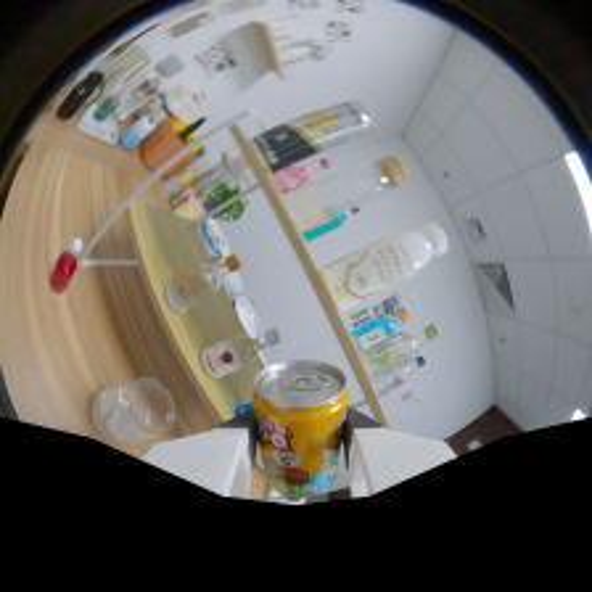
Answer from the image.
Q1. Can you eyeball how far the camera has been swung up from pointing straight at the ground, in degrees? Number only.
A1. 83

